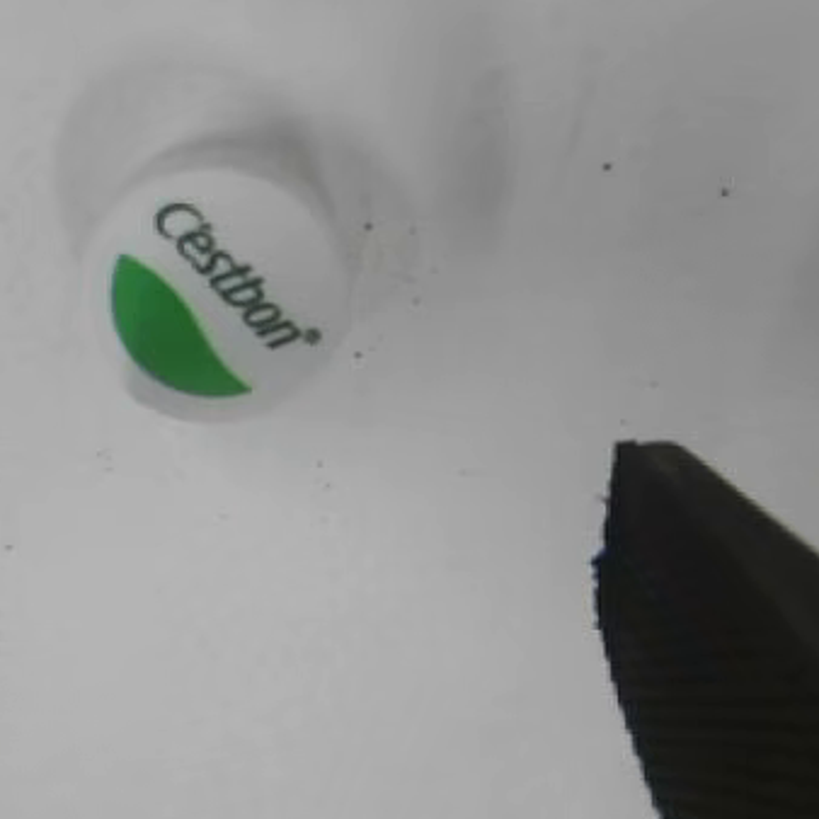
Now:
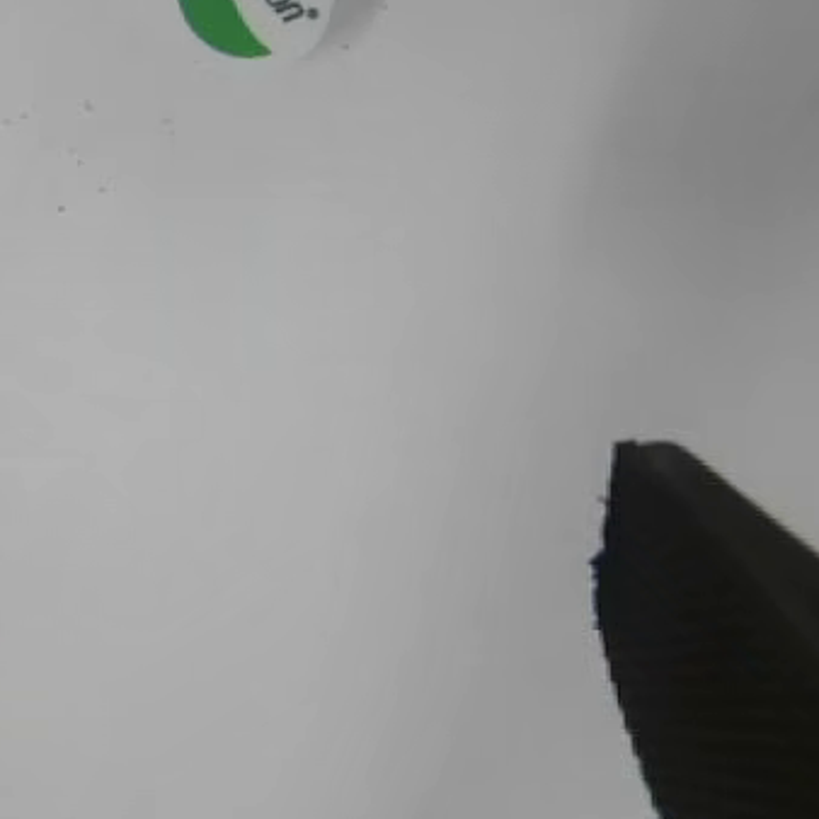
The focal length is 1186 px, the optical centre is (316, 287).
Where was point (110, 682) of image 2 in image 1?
out of view
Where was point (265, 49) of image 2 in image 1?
[245, 386]
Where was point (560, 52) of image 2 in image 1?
[671, 357]
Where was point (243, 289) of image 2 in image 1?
[221, 676]
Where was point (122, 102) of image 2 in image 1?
[41, 436]
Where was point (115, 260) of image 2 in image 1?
[38, 642]
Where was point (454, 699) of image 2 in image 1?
out of view
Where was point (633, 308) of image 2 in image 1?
hidden
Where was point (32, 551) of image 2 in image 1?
out of view
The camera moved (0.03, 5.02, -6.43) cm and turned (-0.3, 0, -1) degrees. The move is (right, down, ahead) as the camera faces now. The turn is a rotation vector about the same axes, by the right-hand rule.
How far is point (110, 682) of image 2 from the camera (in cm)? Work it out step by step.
In image 1: out of view, so can't triangulate
Estimated depth ~ 24.8 cm
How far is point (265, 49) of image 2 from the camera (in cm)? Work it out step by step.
In image 1: (245, 386)
Lens distortion: small
Corrected for the turn = (245, 386) rotated by (0.3, 0, 1) degrees = (243, 378)
Parallax in y = 378 - 49 = 329 px
Pixels from centre = 378 - 287 = 91 px
Depth = (focal length * move down - pixels from centre * move ahead) / parallax = (1186 * 5.02 - 91 * (-6.43)) / 329 = (5953.72 - (-585.13)) / 329 = 6538.85 / 329 = 19.9 cm
